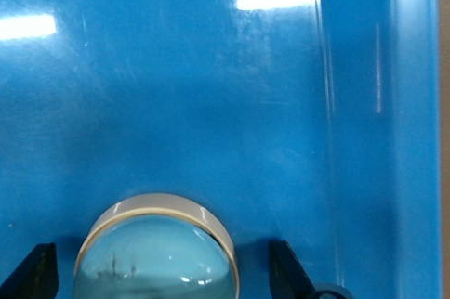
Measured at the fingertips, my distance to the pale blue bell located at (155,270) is 4.8cm.
